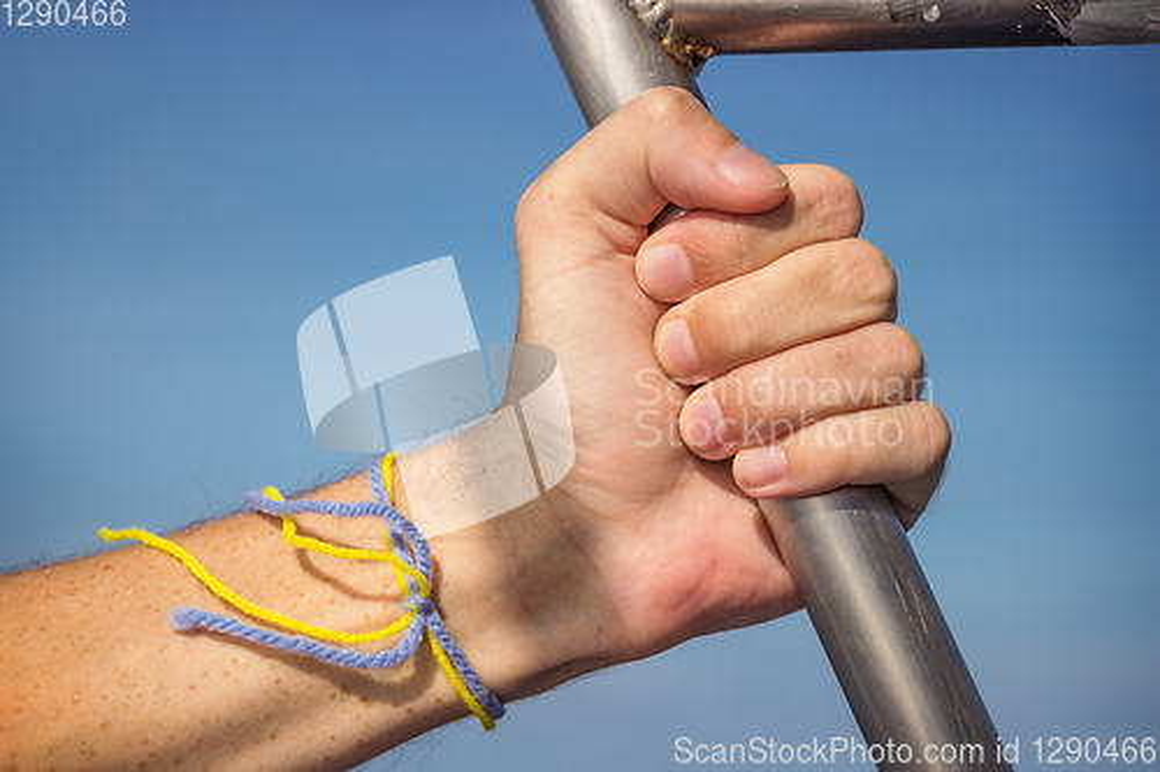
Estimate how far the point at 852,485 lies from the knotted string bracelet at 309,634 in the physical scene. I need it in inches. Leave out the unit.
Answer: 4.9
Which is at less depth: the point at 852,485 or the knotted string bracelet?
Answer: point at 852,485
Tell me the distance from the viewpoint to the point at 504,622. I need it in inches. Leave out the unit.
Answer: 9.2
